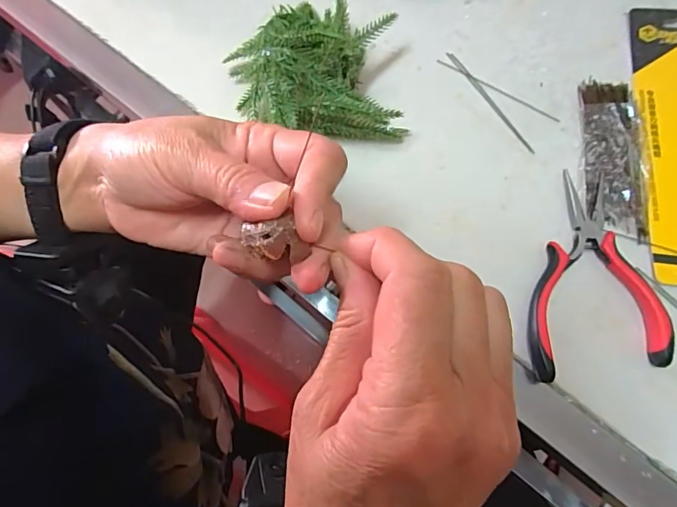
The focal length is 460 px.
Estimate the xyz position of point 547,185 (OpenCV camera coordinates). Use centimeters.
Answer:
(14.4, -4.7, 31.4)

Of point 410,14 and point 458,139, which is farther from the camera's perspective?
point 410,14

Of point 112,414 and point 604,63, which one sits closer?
point 112,414

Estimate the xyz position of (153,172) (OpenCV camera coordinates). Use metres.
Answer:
(-0.077, -0.034, 0.190)

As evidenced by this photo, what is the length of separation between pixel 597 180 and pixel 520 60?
109 mm

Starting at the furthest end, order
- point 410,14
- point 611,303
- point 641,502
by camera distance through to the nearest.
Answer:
point 410,14, point 611,303, point 641,502

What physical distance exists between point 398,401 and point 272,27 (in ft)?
0.869

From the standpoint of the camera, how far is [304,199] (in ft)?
0.561

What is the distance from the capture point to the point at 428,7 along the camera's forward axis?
36.8cm

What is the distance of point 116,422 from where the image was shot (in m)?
0.262

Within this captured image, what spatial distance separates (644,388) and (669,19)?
28.2 cm

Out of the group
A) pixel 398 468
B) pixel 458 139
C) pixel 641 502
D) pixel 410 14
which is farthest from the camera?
pixel 410 14

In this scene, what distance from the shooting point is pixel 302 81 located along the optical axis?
11.32 inches

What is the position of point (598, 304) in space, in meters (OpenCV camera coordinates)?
(0.167, 0.033, 0.293)

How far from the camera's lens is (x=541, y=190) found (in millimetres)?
314

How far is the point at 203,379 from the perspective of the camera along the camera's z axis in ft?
1.180

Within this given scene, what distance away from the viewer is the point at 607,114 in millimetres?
320

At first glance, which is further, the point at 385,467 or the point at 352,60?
the point at 352,60

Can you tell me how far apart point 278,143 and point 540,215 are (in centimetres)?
19.7

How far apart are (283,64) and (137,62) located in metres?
0.142

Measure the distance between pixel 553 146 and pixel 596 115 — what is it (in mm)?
36

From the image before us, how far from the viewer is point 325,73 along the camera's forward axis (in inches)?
11.39

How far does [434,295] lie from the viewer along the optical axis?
0.131 metres
